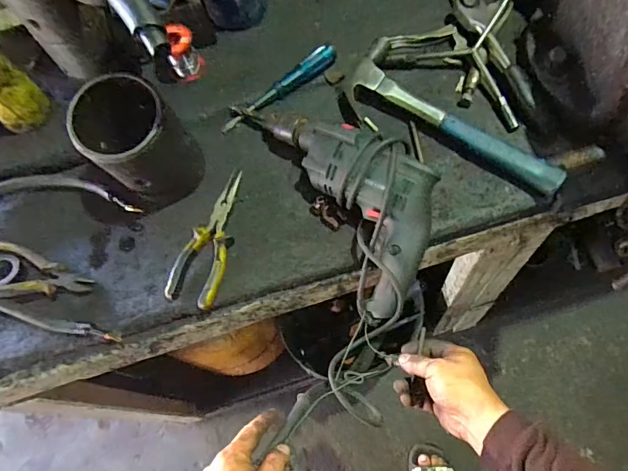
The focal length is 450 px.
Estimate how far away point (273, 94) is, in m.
0.63
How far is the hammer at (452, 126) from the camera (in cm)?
60.7
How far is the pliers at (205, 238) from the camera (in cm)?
59.4
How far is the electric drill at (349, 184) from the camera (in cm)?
56.1
